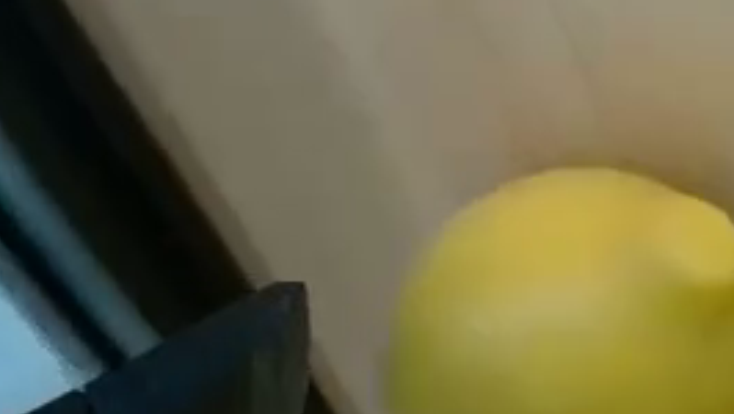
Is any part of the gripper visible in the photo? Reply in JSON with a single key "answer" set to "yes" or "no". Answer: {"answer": "yes"}
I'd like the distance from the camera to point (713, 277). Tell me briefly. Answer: Point (713, 277) sits about 95 millimetres away.
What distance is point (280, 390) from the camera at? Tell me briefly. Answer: Its depth is about 96 millimetres.
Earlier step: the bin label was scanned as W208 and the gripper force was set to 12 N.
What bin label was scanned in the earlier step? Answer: The label was W208.
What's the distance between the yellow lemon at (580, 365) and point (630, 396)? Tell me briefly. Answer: About 6 millimetres.
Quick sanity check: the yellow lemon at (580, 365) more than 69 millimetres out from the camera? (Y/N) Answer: Y
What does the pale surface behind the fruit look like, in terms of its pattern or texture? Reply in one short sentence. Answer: It is a smooth beige surface with faint, soft streaks running across it.
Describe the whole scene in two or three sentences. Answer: A rounded yellow fruit that looks like a lemon is at the lower right, in front of a plain beige surface. A dark, pointed gripper finger comes in from the bottom left, and dark and bluish bands run diagonally along the left side. The picture is close up and rather blurry.
